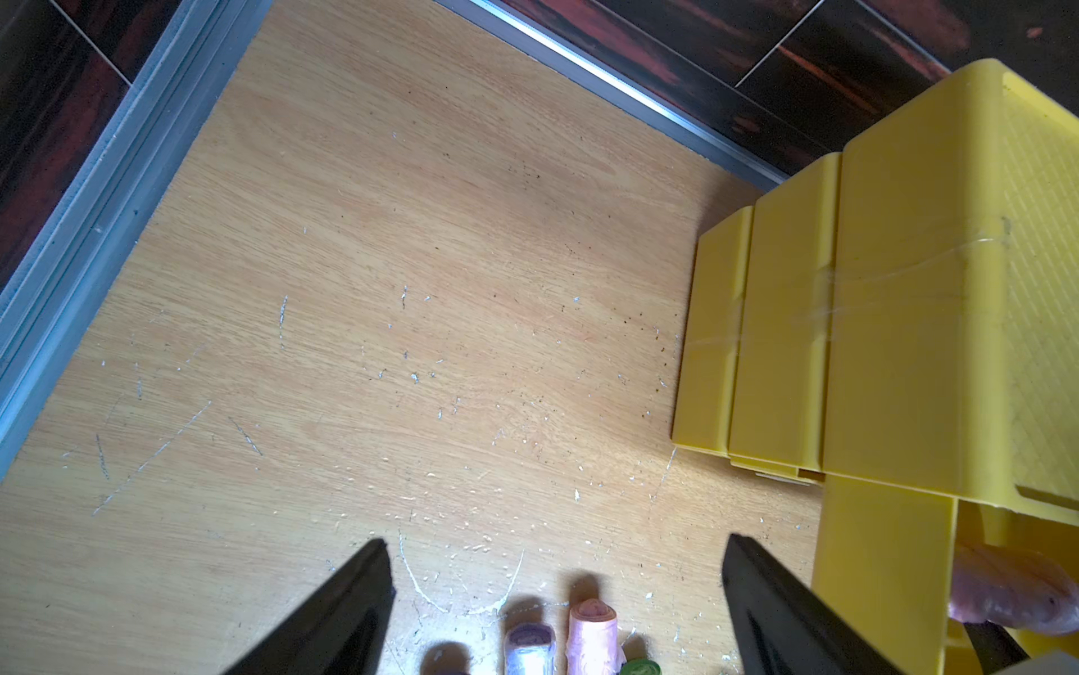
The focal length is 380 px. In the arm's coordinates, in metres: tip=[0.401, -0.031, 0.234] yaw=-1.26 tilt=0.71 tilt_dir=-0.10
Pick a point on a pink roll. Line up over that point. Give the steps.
Pink roll: pixel (593, 652)
Where the gripper would land: (462, 457)
Error right in the picture: about 0.097 m
Error up in the picture: about -0.133 m
Picture right, in the arm's axes = (cos(yaw), sin(yaw)) = (cos(-1.26), sin(-1.26)) = (0.306, -0.952)
Picture up, in the arm's axes = (-sin(yaw), cos(yaw)) = (0.952, 0.306)
Move = error right * picture right + error up * picture up = 0.097 * (0.306, -0.952) + (-0.133) * (0.952, 0.306) = (-0.097, -0.133) m
Target = tip + move = (0.401, -0.031) + (-0.097, -0.133) = (0.304, -0.164) m
Length of the move = sqrt((-0.097)^2 + (-0.133)^2) = 0.165 m
Lined up before the move (within 0.02 m)? 0.165 >= 0.02, so no
